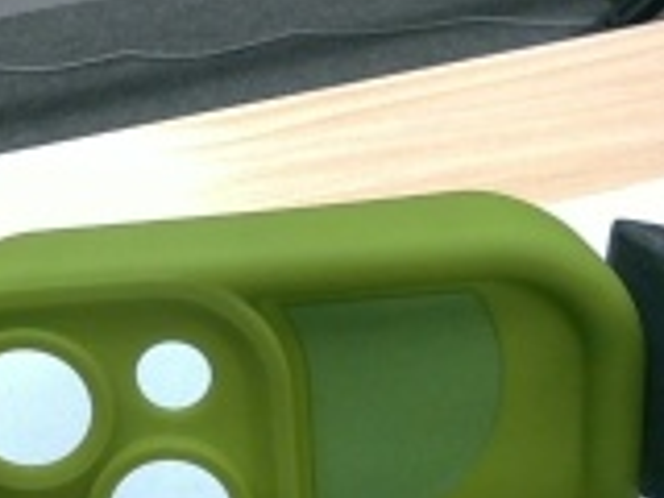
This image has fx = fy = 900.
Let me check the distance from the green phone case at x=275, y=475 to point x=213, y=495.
0.6 cm
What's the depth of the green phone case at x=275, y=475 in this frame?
8.0 cm
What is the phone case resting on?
The phone case appears to be resting on the pale wooden surface.
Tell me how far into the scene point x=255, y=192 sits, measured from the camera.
32.8 cm
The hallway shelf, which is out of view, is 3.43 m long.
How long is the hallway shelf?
The hallway shelf is 3.43 m long.
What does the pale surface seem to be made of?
It seems to be made of light-coloured wood.
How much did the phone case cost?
I can't tell the phone case's price from the photo.
